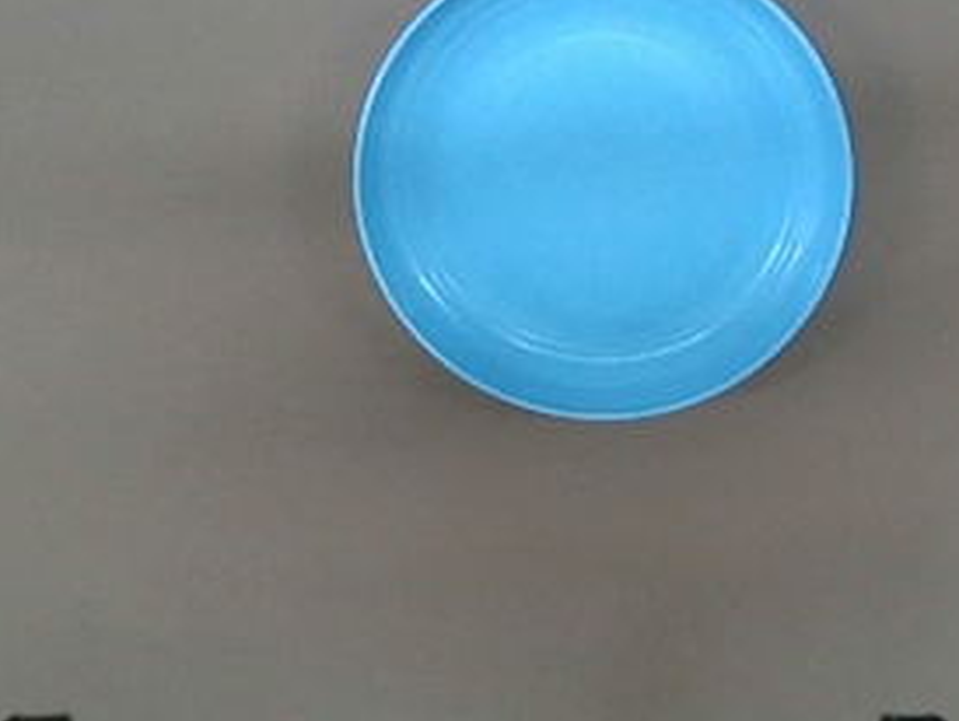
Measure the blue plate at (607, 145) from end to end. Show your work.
Real size ≈ 19.6 cm
Edges: (431, 350), (775, 6)
Size in the image = √((775 − 431)² + (350 − 6)²) = 486 px
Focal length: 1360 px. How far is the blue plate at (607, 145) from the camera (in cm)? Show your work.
Depth = focal length × real size ÷ size in the image = 1360 × 19.6 ÷ 486 = 54.8 cm
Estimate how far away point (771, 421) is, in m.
0.589
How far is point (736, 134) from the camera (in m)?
0.548
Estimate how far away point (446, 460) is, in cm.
59.9
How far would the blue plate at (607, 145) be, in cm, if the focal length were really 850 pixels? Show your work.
Depth = focal length × real size ÷ size in the image = 850 × 19.6 ÷ 486 = 34.3 cm
